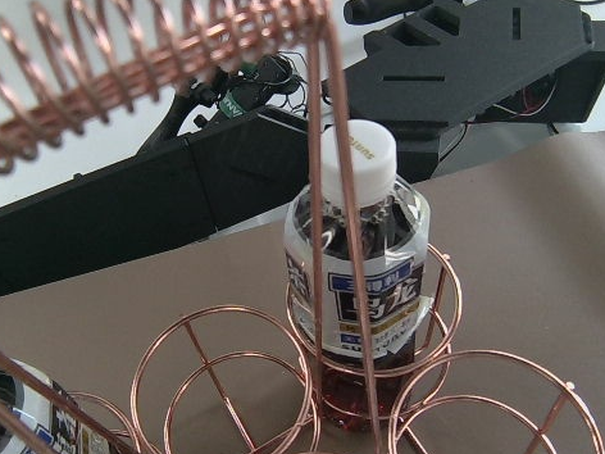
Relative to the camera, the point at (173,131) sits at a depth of 0.628 meters.
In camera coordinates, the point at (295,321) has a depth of 0.297 meters.
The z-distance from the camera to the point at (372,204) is 0.228 meters.
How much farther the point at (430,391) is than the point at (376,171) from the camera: 0.158 meters.
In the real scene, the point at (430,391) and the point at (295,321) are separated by 0.126 meters, point to point.
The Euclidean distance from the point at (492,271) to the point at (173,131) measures 0.360 meters.
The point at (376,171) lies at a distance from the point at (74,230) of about 0.344 meters.
